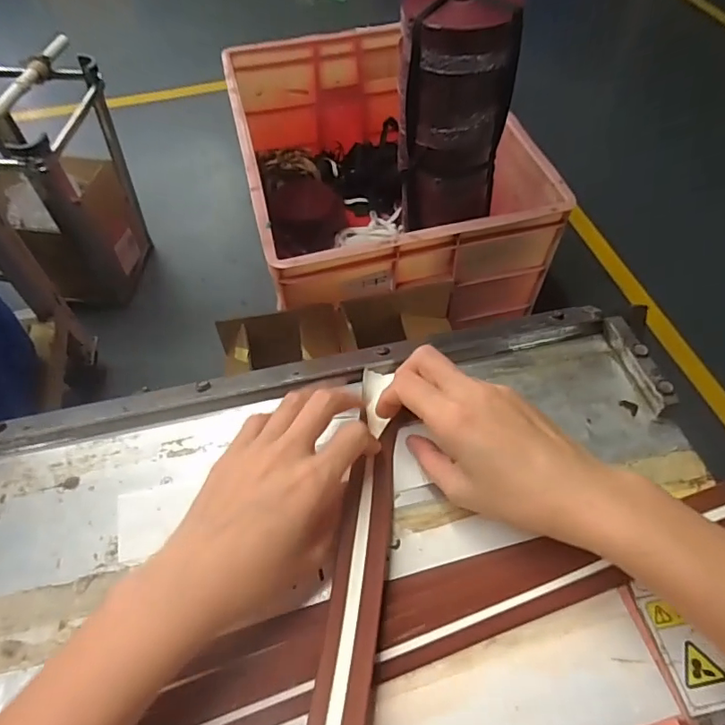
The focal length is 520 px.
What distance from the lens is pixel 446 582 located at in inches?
12.44

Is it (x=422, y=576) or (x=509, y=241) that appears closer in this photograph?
(x=422, y=576)

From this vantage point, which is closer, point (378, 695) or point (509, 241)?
point (378, 695)

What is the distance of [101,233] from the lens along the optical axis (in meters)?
1.389

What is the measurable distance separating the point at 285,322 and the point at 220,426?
0.696 meters

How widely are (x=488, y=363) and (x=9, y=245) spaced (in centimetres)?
104.6

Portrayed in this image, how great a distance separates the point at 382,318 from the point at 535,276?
1.215 ft

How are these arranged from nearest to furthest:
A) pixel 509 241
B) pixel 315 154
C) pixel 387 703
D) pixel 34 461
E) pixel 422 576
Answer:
1. pixel 387 703
2. pixel 422 576
3. pixel 34 461
4. pixel 509 241
5. pixel 315 154

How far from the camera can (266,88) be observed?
60.26 inches

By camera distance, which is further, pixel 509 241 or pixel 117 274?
pixel 117 274

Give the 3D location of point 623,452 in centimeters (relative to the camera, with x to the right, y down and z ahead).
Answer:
(18.6, 6.4, 36.8)

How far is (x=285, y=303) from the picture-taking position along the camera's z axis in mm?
1052

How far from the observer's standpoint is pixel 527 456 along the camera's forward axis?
287 millimetres

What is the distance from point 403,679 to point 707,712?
0.539 ft

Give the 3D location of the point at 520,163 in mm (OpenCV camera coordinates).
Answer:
(364, -459, 1191)

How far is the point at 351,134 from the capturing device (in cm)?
170.0

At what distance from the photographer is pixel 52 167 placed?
3.735ft

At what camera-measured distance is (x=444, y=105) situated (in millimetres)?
840

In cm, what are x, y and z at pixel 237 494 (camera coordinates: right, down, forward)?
(-6.9, 7.2, 28.4)

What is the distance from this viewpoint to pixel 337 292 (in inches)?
41.76

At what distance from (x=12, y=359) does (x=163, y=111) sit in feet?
4.444

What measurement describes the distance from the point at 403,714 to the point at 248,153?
1143 millimetres

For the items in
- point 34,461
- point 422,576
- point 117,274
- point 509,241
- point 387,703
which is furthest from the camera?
point 117,274
